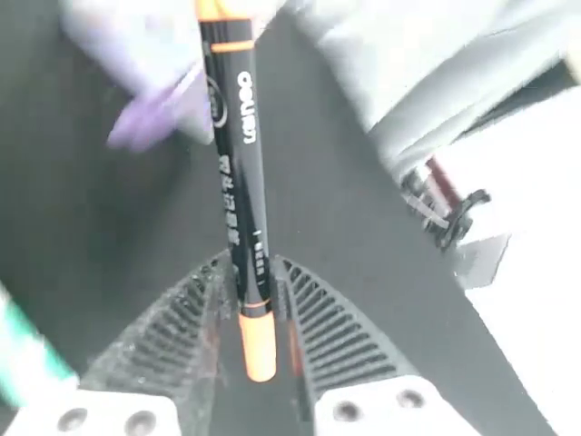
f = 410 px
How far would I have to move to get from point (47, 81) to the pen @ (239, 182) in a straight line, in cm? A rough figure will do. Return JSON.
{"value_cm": 23}
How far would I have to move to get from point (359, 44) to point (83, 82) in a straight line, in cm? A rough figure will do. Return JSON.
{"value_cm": 27}
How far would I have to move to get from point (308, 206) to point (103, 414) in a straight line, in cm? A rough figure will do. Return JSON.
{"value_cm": 30}
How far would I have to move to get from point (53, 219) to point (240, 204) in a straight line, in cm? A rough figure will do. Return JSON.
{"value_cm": 18}
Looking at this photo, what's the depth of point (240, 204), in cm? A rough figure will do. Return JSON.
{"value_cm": 12}
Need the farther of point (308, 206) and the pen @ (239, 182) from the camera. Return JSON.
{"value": "point (308, 206)"}
